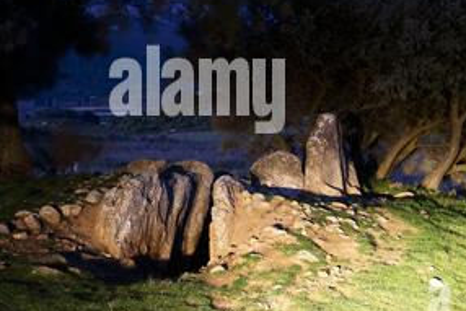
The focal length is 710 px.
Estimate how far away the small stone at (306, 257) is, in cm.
914.1
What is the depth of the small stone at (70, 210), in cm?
1068.0
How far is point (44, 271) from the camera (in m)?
8.539
